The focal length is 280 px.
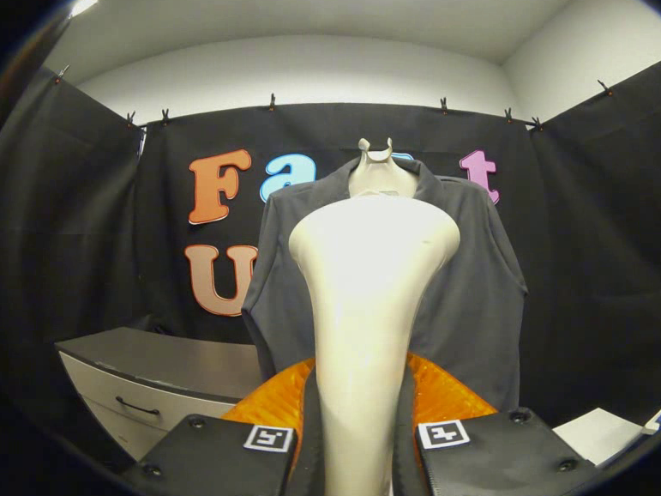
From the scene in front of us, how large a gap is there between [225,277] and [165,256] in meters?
0.329

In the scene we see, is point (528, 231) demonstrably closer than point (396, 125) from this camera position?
Yes

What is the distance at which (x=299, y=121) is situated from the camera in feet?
3.809

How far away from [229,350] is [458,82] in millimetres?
2450

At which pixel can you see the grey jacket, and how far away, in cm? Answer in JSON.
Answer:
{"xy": [471, 296], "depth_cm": 39.4}

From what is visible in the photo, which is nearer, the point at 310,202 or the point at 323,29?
the point at 310,202

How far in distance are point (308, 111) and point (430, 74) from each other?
1.328 meters

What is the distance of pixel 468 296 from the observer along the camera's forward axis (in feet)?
1.297

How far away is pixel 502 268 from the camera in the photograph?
0.382m

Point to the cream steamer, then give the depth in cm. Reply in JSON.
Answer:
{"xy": [364, 305], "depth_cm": 11.7}

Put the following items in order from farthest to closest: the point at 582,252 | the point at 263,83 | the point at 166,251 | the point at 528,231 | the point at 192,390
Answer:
1. the point at 263,83
2. the point at 166,251
3. the point at 528,231
4. the point at 582,252
5. the point at 192,390

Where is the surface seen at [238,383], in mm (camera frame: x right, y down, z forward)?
(-176, 286, 447)

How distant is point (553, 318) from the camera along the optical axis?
90.1 cm

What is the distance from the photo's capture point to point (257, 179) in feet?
3.670

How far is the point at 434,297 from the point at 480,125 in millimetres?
1185

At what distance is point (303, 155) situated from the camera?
44.37 inches

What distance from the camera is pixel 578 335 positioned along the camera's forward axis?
0.748 metres

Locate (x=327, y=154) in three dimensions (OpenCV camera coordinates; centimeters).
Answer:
(-1.7, -45.1, 112.1)

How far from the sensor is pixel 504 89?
1.725 m
